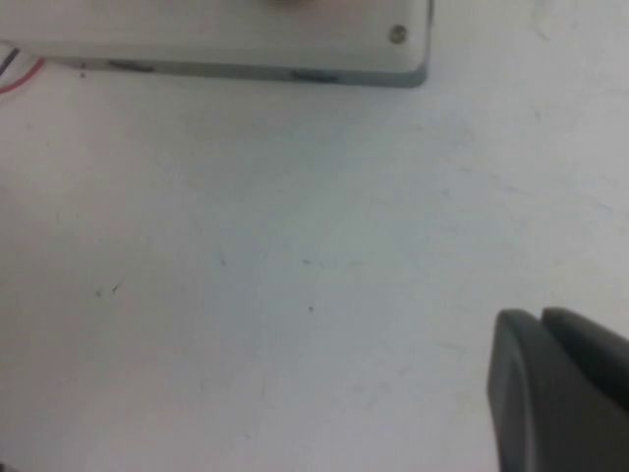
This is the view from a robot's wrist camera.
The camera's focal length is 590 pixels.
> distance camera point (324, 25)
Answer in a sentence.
Point (324, 25) appears at a camera distance of 239mm.
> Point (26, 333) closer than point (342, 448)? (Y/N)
N.
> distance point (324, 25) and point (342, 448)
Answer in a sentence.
The estimated distance from point (342, 448) to point (324, 25) is 209mm.
